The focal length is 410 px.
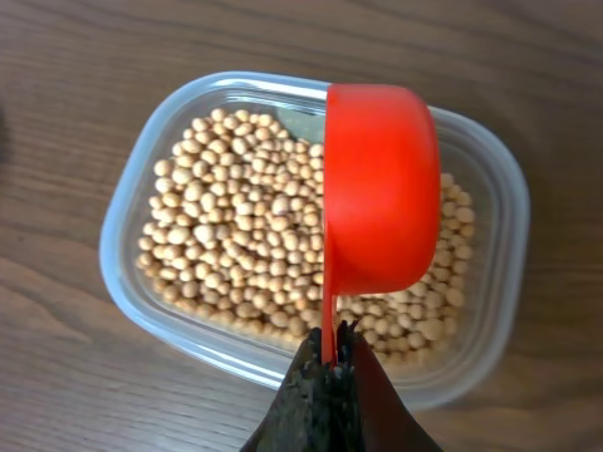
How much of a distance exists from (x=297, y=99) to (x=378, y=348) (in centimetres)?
11.2

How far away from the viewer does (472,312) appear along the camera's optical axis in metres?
0.15

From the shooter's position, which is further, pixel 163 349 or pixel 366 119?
pixel 163 349

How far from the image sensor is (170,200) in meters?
0.18

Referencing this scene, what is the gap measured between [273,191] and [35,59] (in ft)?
0.74

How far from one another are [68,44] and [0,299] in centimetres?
17.6

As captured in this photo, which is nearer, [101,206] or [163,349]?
[163,349]

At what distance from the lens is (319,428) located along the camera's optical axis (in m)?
0.06

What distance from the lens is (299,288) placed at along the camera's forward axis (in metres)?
0.17

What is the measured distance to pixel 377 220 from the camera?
96 millimetres

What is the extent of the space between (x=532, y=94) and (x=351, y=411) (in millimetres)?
240

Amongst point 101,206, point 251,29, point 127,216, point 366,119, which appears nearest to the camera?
point 366,119

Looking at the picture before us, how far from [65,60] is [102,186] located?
10.2 centimetres

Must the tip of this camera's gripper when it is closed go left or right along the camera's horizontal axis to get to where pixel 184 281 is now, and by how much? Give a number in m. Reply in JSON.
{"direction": "left", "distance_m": 0.053}

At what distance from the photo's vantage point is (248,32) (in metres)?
0.27

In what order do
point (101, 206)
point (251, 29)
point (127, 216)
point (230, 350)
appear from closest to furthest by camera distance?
point (230, 350), point (127, 216), point (101, 206), point (251, 29)

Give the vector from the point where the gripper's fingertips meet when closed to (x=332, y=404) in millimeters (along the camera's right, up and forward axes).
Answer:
(1, 4, -26)

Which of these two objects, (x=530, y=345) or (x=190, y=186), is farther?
(x=530, y=345)

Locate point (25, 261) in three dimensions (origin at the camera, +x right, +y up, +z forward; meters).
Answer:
(-0.164, -0.021, 0.250)

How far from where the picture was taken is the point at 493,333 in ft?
0.45

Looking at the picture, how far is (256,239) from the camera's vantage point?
0.588 feet

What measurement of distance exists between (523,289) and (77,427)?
0.25 m

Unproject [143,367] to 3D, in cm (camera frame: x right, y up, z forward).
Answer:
(-8.5, -7.6, 22.4)

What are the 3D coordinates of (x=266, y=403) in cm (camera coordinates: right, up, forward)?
(-1.8, -9.2, 21.1)

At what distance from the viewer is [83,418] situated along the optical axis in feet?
0.73

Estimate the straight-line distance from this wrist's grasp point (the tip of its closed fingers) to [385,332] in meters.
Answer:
0.08

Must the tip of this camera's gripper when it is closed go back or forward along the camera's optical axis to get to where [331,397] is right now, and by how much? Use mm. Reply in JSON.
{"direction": "back", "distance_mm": 24}
